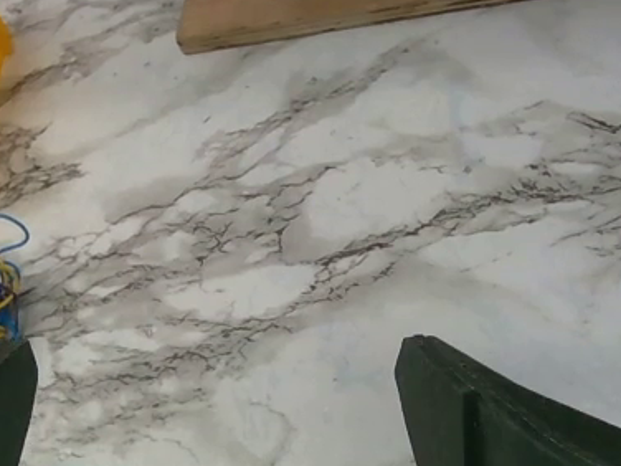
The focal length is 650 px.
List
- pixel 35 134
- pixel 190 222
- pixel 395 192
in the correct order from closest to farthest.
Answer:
pixel 395 192
pixel 190 222
pixel 35 134

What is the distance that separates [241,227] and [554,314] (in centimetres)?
14.5

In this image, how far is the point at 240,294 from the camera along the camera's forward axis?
299mm

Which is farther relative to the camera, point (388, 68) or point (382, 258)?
point (388, 68)

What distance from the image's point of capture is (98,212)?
351 mm

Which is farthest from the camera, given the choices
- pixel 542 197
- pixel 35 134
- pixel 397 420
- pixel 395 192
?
pixel 35 134

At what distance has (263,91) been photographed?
35.9 centimetres

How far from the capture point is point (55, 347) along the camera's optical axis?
31.5 centimetres

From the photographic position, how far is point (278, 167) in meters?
0.329

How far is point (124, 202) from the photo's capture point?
349 millimetres

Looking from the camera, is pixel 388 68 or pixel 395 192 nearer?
pixel 395 192

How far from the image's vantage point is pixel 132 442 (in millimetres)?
278

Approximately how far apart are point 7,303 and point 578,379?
0.264 meters

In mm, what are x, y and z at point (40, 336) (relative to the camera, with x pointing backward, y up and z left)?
(-322, -54, 140)

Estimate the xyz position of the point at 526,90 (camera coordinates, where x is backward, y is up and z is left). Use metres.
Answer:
(-0.309, 0.064, -0.097)

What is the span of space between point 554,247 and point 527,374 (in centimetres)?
5.4

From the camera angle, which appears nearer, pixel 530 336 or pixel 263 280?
pixel 530 336

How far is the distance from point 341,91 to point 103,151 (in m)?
0.143

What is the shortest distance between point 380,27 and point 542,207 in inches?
5.41

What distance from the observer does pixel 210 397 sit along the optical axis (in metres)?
0.278

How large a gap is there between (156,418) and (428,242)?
143 millimetres

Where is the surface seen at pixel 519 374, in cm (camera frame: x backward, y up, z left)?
(-24.8, -5.3, -7.7)

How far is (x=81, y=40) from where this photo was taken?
1.421 ft
